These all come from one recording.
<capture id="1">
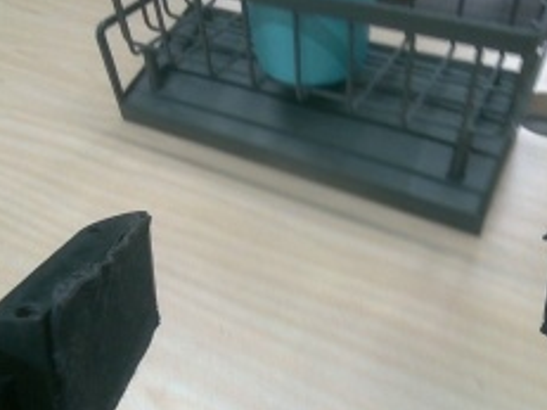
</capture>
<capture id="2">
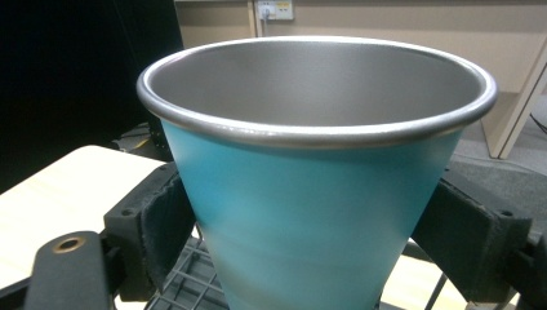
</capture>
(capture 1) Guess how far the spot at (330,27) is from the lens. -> 244 mm
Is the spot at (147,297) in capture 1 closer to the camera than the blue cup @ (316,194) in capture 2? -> no
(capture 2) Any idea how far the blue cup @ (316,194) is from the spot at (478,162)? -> 1579 mm
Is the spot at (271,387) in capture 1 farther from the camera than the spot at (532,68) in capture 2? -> no
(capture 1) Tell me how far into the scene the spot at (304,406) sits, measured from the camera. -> 199 mm
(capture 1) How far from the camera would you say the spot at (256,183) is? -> 288 mm
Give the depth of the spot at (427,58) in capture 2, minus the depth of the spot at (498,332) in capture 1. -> -129 mm
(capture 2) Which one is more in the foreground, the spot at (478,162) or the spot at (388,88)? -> the spot at (388,88)
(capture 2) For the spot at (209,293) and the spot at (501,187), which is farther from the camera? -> the spot at (501,187)
